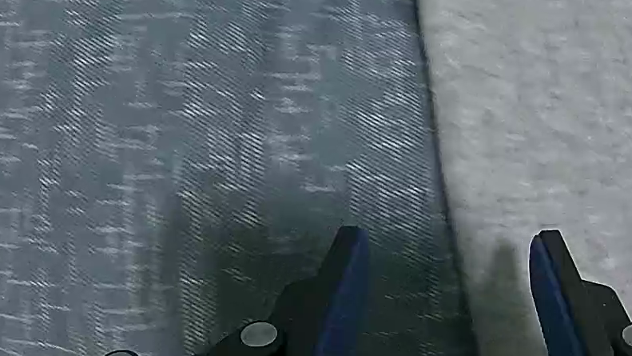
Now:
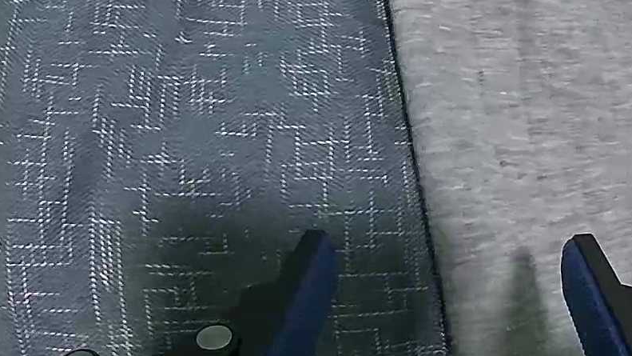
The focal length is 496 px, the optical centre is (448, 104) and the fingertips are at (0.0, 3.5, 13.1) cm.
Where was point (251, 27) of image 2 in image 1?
[325, 80]
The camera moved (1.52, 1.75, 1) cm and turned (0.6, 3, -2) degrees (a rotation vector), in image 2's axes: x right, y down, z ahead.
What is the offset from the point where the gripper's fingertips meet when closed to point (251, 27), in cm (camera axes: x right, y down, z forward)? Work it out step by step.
In image 1: (325, 80)
Lens distortion: too large to triangulate
Depth: about 15.8 cm
Right of the camera: about -6.7 cm
Down from the camera: about -2.6 cm
Offset = (right, down, depth) - fingertips = (-6.7, -2.6, 15.8) - (0.0, 3.5, 13.1) = (-6.7, -6.1, 2.7) cm
Would the fingertips close on that exact spot? no
